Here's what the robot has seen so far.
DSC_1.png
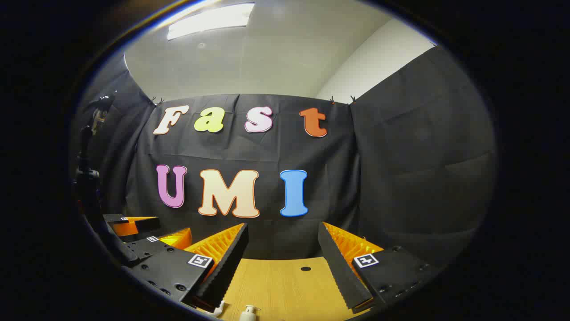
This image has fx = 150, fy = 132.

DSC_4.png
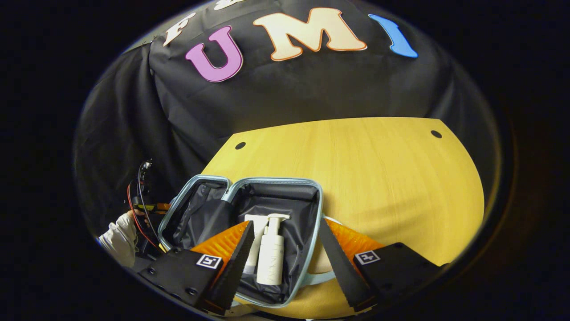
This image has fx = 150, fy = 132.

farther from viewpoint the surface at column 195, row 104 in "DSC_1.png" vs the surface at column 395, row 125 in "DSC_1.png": The surface at column 195, row 104 in "DSC_1.png"
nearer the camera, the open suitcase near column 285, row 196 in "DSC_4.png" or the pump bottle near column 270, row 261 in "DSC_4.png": The pump bottle
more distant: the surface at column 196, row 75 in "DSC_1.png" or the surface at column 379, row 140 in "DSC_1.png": The surface at column 196, row 75 in "DSC_1.png"
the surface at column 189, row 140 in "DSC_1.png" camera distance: 88.3 centimeters
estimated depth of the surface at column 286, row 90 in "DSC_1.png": 263.0 centimeters
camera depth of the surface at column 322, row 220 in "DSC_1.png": 81.9 centimeters
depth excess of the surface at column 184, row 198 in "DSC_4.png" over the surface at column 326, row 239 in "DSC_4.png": 25.3 centimeters
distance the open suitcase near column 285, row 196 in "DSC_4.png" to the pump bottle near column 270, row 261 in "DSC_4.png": 17.2 centimeters
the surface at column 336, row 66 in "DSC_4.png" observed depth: 40.0 centimeters
